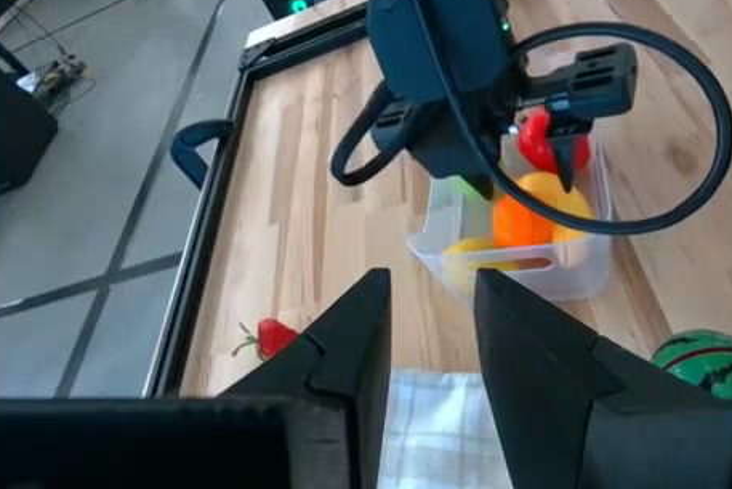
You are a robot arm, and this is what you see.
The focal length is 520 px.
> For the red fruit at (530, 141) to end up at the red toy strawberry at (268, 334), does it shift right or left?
Left
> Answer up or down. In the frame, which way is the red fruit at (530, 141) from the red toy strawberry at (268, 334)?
Up
